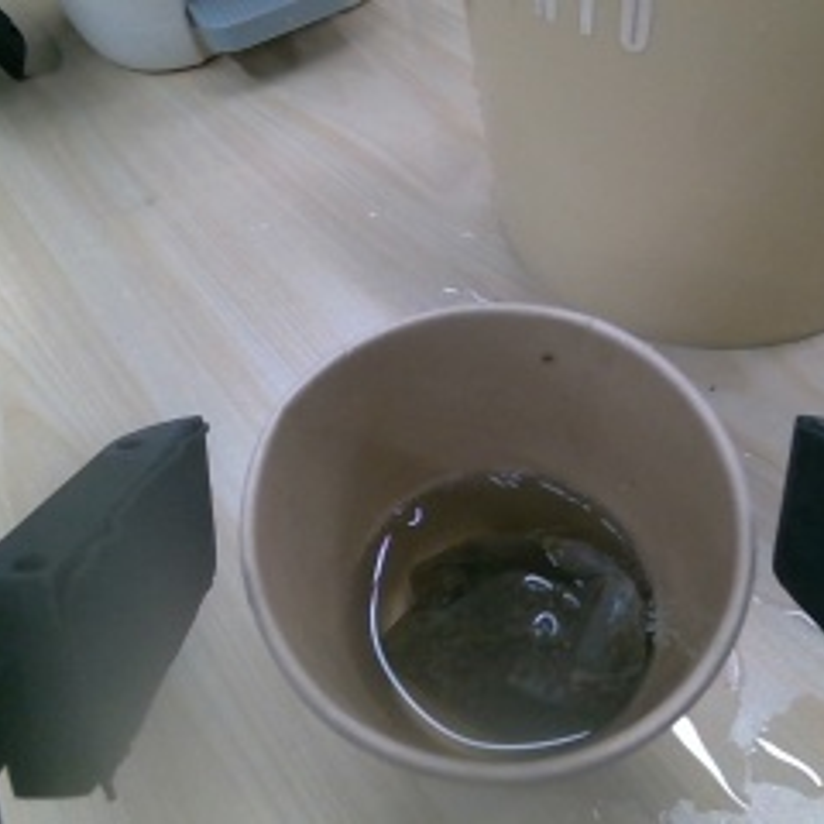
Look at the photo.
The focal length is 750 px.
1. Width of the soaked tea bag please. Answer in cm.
5
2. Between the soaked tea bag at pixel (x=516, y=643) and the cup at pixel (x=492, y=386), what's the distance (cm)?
5
